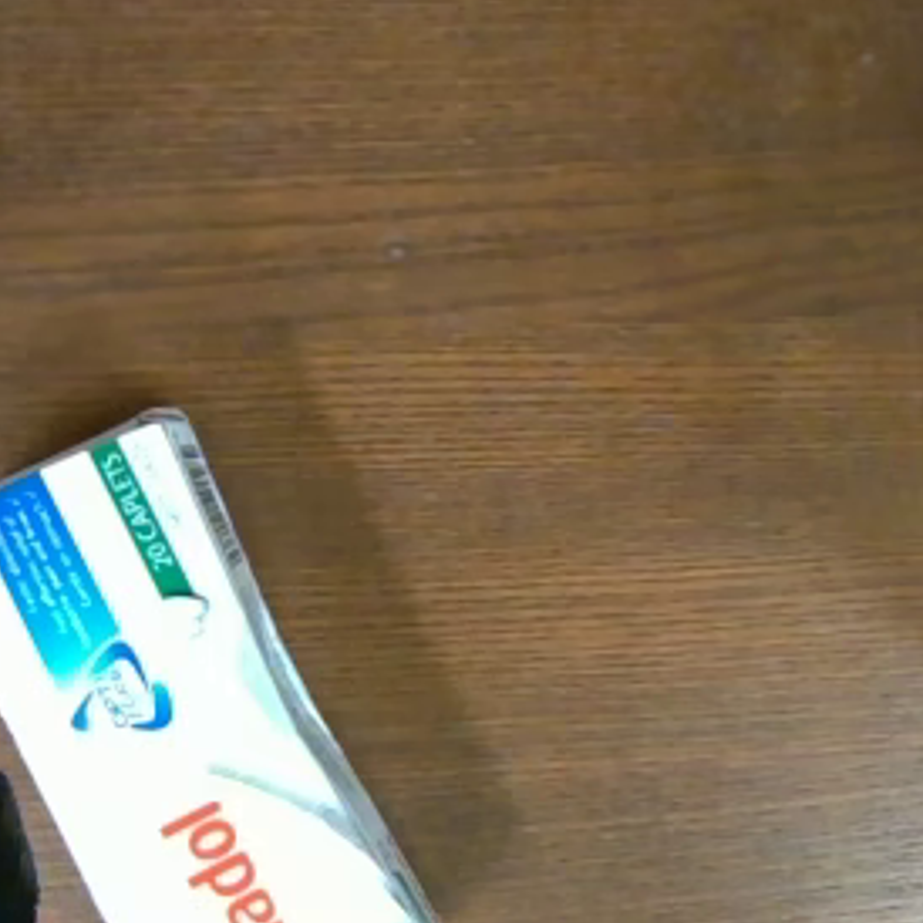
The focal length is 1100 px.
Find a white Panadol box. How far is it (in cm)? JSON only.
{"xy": [82, 567], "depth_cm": 19.0}
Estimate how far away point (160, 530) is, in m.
0.194
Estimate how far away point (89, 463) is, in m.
0.192
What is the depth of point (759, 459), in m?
0.246
